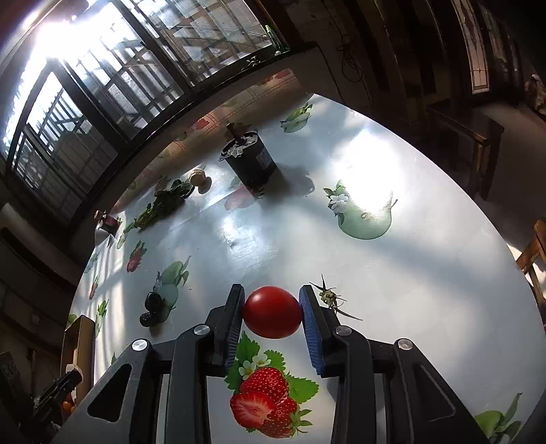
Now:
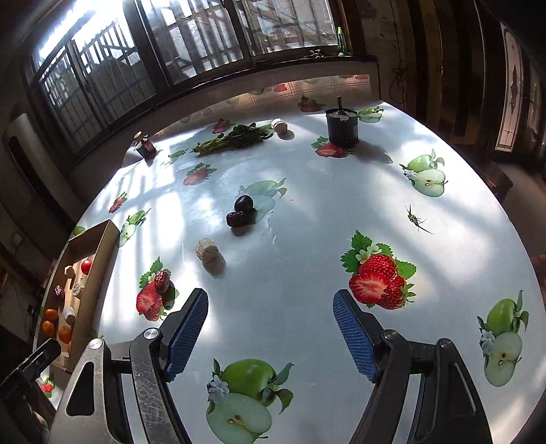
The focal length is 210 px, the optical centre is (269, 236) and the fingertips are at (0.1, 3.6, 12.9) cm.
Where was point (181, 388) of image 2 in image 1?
out of view
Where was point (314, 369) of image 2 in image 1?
out of view
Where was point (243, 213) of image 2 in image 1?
[151, 314]
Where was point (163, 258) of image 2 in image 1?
[116, 355]
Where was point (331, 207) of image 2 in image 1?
[223, 295]
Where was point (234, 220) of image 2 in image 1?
[146, 322]
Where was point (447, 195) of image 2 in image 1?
[397, 230]
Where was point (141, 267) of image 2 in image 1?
[106, 363]
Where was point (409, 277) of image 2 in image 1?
[305, 400]
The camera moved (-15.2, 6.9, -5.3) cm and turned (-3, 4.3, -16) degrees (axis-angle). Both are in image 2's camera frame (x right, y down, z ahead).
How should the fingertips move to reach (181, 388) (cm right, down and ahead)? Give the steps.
In image 1: out of view, so can't triangulate
Depth ~ 15.1 cm
Right of the camera ~ -8.7 cm
Down from the camera ~ 14.9 cm
Offset = (right, down, depth) - fingertips = (-8.7, 14.9, 15.1) - (0.1, 3.6, 12.9) = (-8.8, 11.3, 2.2) cm
Would closing now pinch that exact spot? no
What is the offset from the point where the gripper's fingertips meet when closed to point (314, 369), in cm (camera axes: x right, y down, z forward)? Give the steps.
In image 1: out of view, so can't triangulate
Depth ~ 14.5 cm
Right of the camera ~ 3.7 cm
Down from the camera ~ 11.0 cm
Offset = (right, down, depth) - fingertips = (3.7, 11.0, 14.5) - (0.1, 3.6, 12.9) = (3.6, 7.4, 1.6) cm
Would closing now pinch that exact spot? no
